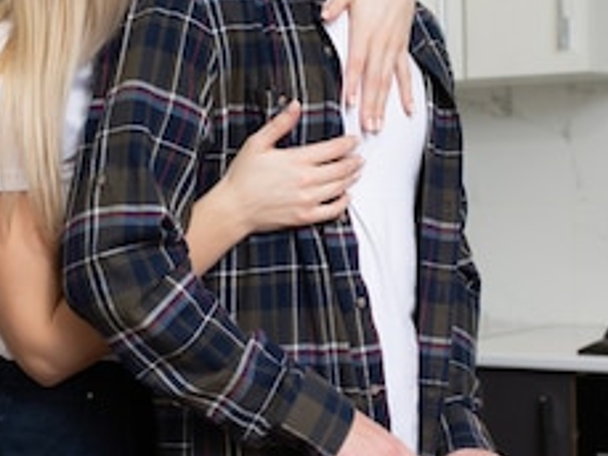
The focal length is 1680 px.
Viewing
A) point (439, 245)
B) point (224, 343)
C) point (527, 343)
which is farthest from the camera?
point (527, 343)

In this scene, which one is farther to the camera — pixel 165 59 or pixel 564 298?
pixel 564 298

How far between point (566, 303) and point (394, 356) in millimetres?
2236

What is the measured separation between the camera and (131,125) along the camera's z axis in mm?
1550

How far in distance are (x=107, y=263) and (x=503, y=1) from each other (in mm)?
2183

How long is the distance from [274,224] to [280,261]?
0.16 feet

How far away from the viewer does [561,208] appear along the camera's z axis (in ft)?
12.9

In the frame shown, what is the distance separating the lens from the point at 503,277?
4.03 metres

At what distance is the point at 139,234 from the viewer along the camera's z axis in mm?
1513

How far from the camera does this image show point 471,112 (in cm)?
405

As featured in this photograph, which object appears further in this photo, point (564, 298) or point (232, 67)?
point (564, 298)

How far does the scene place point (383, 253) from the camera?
1765 mm

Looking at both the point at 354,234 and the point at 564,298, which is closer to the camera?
the point at 354,234

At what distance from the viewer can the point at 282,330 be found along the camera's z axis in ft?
5.46

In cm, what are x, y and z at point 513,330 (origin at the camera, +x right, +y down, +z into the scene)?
(48, 24, 388)

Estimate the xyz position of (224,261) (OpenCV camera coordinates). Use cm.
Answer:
(-8, 3, 167)

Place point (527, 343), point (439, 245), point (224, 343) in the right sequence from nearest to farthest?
point (224, 343)
point (439, 245)
point (527, 343)

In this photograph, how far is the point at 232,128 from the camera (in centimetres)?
170

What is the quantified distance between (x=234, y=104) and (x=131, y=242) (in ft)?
0.81

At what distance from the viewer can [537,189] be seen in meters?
3.97

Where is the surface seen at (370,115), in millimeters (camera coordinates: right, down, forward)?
(70, -119, 1765)

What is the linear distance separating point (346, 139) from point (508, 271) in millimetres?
2361

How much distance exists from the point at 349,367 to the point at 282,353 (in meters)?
0.12
